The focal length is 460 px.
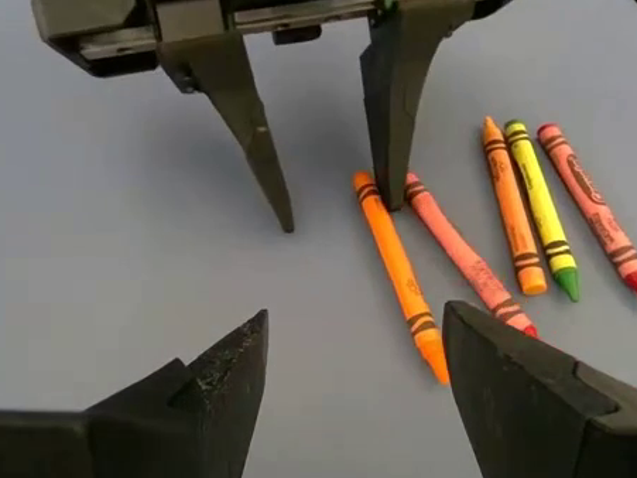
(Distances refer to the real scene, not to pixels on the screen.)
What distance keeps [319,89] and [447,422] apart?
0.170 meters

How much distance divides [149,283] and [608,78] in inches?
9.98

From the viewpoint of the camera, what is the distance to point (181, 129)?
0.222 meters

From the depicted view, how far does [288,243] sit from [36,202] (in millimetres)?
114

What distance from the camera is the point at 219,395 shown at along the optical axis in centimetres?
6.9

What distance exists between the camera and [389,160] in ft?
0.586

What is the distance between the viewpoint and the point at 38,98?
23.5 cm

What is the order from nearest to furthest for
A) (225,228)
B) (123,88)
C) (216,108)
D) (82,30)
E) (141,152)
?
(82,30)
(216,108)
(225,228)
(141,152)
(123,88)

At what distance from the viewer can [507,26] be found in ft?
0.900

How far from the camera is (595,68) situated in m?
0.252

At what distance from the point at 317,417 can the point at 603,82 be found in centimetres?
22.8

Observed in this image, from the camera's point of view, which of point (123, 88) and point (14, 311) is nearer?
point (14, 311)

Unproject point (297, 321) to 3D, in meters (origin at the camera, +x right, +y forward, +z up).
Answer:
(-0.008, 0.166, -0.030)

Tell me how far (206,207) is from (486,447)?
0.146m

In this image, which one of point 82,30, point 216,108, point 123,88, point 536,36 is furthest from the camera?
point 536,36

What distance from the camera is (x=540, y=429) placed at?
0.217ft

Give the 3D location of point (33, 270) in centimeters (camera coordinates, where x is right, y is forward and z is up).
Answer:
(-11.3, 17.6, -1.3)

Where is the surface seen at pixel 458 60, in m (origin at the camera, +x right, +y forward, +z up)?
(0.077, 0.255, 0.099)

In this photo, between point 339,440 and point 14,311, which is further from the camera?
point 14,311

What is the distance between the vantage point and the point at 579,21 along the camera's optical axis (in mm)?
278

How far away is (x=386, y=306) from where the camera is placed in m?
0.170

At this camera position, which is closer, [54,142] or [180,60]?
[180,60]

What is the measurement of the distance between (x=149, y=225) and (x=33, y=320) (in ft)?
0.182
